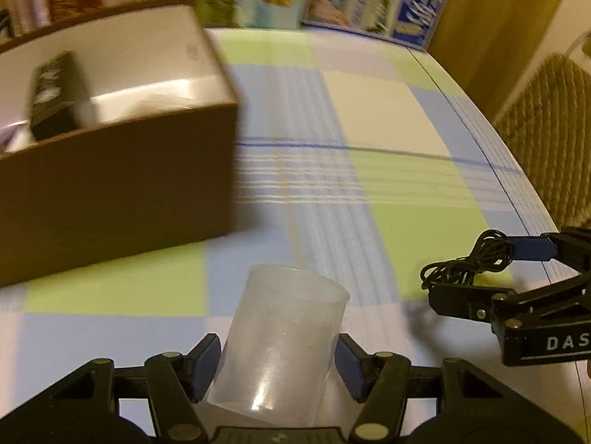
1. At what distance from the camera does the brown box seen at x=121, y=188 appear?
0.156 meters
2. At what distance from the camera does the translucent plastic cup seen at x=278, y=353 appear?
0.128 meters
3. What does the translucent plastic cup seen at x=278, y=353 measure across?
0.047 meters
